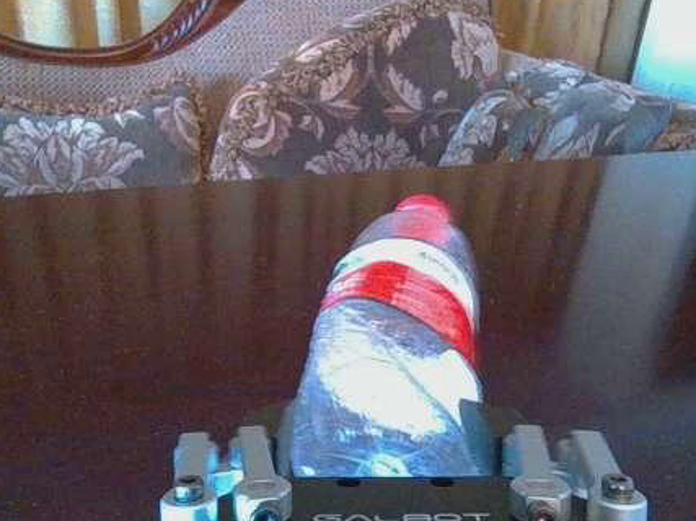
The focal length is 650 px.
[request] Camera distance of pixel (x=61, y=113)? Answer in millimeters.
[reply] 1324 mm
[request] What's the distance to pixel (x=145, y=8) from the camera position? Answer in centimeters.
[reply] 198.0 cm
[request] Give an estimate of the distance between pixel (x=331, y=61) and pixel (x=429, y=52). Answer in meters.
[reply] 0.232 m
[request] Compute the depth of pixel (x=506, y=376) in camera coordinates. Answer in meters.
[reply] 0.300 m
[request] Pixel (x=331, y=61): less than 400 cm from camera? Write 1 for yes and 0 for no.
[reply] 1
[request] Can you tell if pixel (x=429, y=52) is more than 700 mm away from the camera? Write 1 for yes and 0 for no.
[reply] 1
